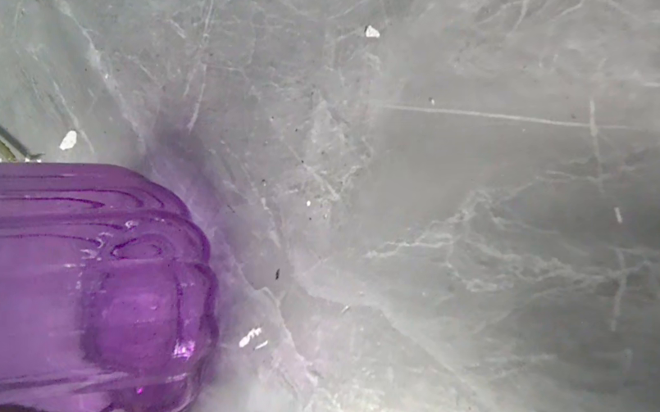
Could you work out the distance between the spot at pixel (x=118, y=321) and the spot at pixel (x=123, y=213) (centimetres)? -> around 3.4 centimetres
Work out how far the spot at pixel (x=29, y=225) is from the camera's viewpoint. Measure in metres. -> around 0.179 metres
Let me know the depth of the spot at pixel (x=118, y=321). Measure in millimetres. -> around 187 millimetres
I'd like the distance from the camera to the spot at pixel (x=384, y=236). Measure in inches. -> around 7.1 inches
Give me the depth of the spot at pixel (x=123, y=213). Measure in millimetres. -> around 195 millimetres
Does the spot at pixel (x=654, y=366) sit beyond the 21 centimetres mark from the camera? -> no
